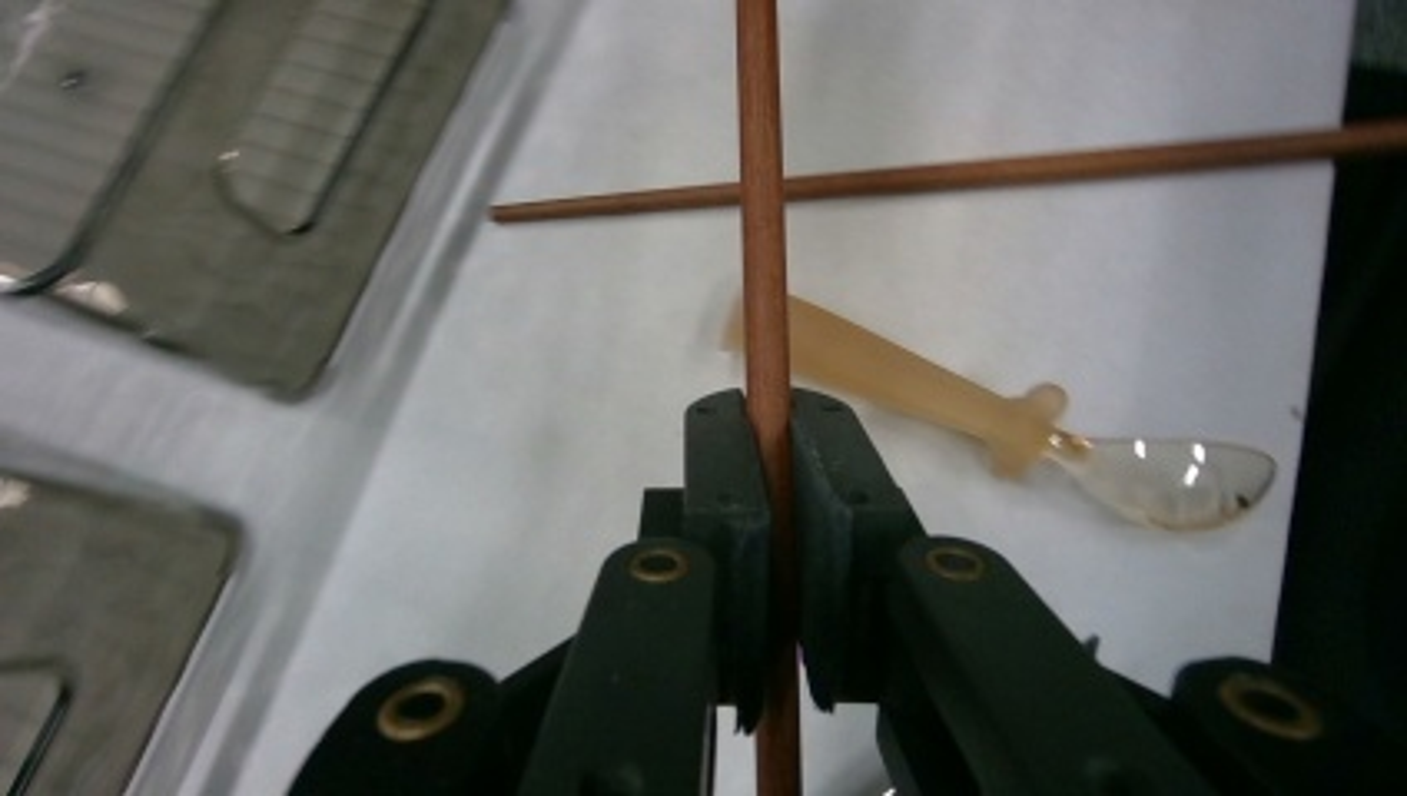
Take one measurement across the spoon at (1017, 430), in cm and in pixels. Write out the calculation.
Real size: about 2.0 cm
Opposite edges: (1003, 474), (1030, 392)
Size in pixels = sqrt((1030 - 1003)^2 + (474 - 392)^2) = 86 px
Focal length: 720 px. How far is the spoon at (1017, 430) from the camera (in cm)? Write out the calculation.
Distance = focal length * real size / size in pixels = 720 * 2.0 / 86 = 16.7 cm
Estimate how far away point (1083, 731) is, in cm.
4.9
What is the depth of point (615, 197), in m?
0.20
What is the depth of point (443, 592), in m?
0.18
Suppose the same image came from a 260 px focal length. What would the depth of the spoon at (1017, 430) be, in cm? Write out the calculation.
Distance = focal length * real size / size in pixels = 260 * 2.0 / 86 = 6.0 cm
